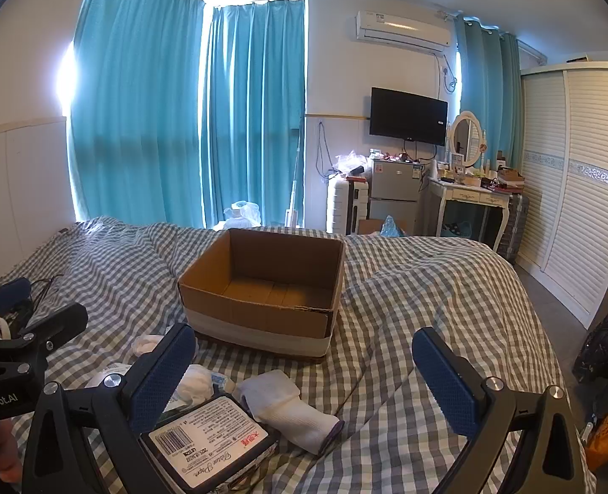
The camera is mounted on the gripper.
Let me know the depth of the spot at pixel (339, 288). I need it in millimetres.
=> 348 mm
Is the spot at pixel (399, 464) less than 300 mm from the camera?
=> Yes
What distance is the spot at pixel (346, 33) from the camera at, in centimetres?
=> 169.6 cm
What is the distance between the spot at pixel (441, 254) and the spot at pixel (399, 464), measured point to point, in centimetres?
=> 49.2 cm
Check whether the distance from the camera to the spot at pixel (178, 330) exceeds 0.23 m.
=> No
